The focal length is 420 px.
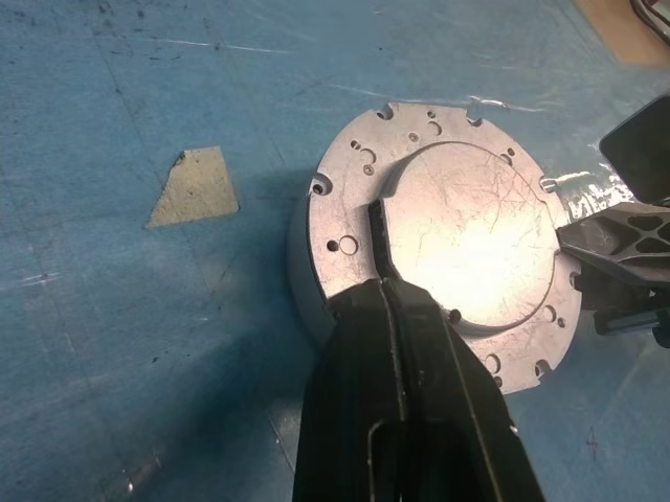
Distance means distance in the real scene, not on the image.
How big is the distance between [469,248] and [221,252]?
0.240 feet

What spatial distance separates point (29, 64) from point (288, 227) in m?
0.087

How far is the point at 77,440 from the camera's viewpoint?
0.088 meters

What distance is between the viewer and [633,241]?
13.6cm

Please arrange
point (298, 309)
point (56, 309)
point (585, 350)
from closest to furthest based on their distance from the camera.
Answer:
point (56, 309), point (298, 309), point (585, 350)

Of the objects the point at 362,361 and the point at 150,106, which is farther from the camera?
the point at 150,106

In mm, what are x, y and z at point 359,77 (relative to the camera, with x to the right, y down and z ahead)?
(11, -84, 196)

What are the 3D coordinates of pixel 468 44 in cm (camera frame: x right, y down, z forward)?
(9.1, -14.4, 28.0)

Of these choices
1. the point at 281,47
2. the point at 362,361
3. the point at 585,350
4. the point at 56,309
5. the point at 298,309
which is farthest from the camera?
the point at 585,350

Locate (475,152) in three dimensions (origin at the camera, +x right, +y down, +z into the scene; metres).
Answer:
(0.045, -0.033, 0.132)

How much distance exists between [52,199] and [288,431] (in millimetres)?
87

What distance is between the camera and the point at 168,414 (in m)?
0.099

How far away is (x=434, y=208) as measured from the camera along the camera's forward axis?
0.392ft

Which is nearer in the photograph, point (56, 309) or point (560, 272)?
point (56, 309)

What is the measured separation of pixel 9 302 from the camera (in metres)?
0.092

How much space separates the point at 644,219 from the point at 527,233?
0.147 ft

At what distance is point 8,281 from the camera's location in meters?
0.093

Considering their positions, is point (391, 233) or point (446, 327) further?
point (391, 233)

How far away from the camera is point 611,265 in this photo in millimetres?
135

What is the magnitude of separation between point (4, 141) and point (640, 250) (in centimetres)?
18.9

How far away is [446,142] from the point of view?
5.05 inches

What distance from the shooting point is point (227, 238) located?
0.413ft

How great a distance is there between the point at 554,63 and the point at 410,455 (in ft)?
1.333
